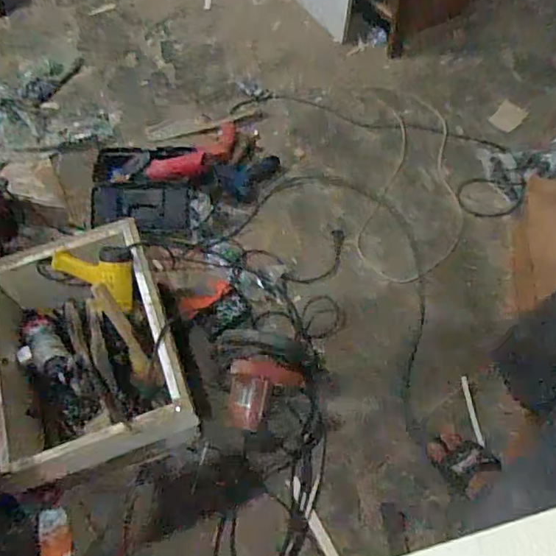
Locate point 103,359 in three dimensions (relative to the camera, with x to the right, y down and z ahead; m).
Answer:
(-0.398, 0.186, 1.178)

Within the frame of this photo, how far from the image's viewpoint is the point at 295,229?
1.553m

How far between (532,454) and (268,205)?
0.959m

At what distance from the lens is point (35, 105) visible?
5.892 ft

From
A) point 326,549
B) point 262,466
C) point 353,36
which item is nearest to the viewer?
point 326,549

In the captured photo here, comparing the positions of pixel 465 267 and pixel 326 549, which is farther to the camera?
pixel 465 267

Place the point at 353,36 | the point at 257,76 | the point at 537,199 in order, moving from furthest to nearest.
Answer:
the point at 353,36 > the point at 257,76 > the point at 537,199

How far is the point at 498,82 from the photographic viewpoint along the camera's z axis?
182.2 centimetres

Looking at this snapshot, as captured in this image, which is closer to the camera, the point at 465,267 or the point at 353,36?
the point at 465,267

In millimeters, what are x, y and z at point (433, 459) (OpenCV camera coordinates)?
(347, 404, 1136)

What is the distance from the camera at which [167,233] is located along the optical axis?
1.492 m

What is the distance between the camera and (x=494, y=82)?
182.4 cm

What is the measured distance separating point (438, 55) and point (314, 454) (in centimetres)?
151.2

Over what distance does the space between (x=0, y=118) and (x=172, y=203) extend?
28.61 inches

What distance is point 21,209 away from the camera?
1.491m

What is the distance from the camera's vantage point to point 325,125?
1.811 m

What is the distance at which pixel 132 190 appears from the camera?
154.1 centimetres

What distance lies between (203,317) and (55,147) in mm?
872

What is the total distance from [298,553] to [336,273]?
73.2 centimetres

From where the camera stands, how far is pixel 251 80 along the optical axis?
1.894 metres

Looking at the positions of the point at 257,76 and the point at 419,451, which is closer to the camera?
the point at 419,451

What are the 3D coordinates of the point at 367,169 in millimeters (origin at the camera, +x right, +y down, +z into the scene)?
(288, -348, 1686)

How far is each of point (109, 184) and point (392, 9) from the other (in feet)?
4.381
